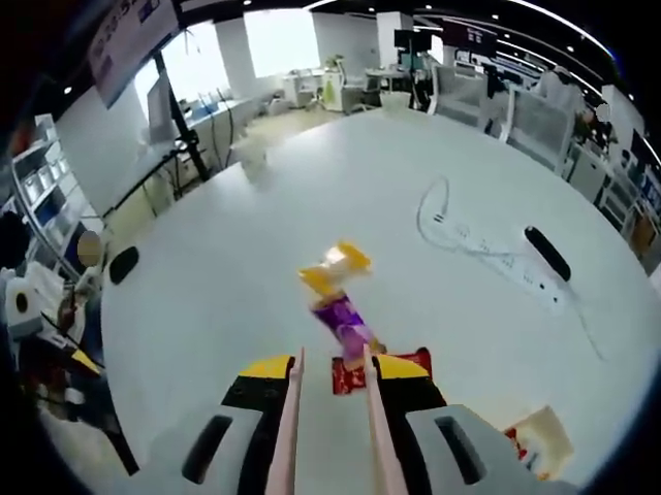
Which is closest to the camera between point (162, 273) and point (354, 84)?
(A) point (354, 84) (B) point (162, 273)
B
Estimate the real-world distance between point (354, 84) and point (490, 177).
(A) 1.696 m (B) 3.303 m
B
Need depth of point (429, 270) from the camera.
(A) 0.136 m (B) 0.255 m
B
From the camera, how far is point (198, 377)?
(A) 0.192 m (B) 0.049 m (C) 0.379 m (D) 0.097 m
A
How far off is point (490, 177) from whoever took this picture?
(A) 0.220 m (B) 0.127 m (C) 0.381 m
C
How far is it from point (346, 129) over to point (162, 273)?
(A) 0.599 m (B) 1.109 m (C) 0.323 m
A
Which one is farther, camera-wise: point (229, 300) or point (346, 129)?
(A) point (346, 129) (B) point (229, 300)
A
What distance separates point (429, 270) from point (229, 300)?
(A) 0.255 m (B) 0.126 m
A
